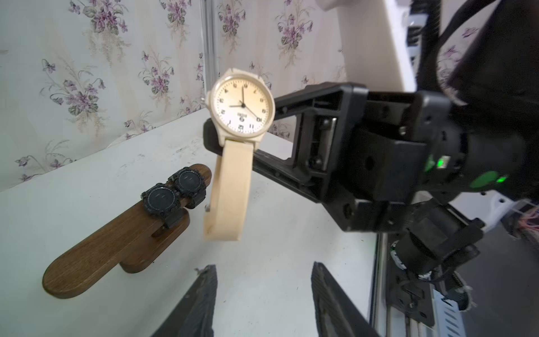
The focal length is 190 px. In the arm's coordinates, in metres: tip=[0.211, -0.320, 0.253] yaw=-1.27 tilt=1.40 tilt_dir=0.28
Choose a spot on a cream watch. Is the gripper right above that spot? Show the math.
Cream watch: pixel (242, 105)
Spot straight below the gripper: below the image
Offset right in the image ~ -0.018 m
Offset up in the image ~ 0.043 m
Image right, in the arm's axes = (cos(yaw), sin(yaw)) = (cos(-1.27), sin(-1.27)) = (0.296, -0.955)
Image up, in the arm's axes = (-sin(yaw), cos(yaw)) = (0.955, 0.296)
Move = offset right * image right + offset up * image up = -0.018 * (0.296, -0.955) + 0.043 * (0.955, 0.296) = (0.036, 0.030) m
Goal = tip + move = (0.211, -0.320) + (0.036, 0.030) = (0.247, -0.290) m
Length of the move = sqrt(0.036**2 + 0.030**2) = 0.047 m
Lined up (within 0.02 m)? 0.047 >= 0.02, so no
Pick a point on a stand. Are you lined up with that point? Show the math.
Stand: pixel (96, 250)
Spot straight below the gripper: below the image
Offset right in the image ~ -0.203 m
Offset up in the image ~ 0.089 m
Image right, in the arm's axes = (cos(yaw), sin(yaw)) = (cos(-1.27), sin(-1.27)) = (0.296, -0.955)
Image up, in the arm's axes = (-sin(yaw), cos(yaw)) = (0.955, 0.296)
Move = offset right * image right + offset up * image up = -0.203 * (0.296, -0.955) + 0.089 * (0.955, 0.296) = (0.025, 0.220) m
Goal = tip + move = (0.211, -0.320) + (0.025, 0.220) = (0.236, -0.100) m
Length of the move = sqrt(0.025**2 + 0.220**2) = 0.221 m
Lined up (within 0.02 m)? 0.221 >= 0.02, so no
